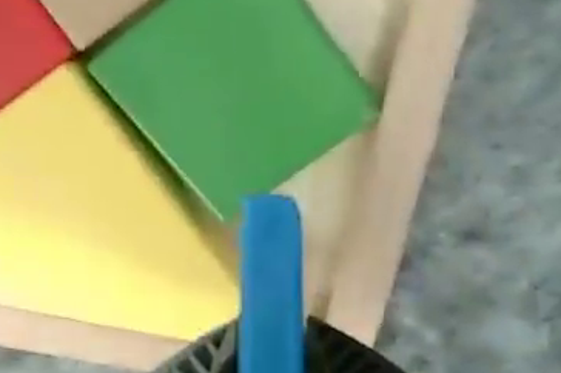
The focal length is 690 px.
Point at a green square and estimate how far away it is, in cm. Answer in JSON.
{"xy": [230, 76], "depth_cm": 12.0}
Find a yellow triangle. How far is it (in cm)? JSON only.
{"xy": [45, 215], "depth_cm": 13.2}
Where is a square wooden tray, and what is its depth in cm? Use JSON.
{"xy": [398, 10], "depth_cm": 11.9}
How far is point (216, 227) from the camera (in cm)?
13.6
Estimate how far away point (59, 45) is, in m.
0.118
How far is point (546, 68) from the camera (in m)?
0.127
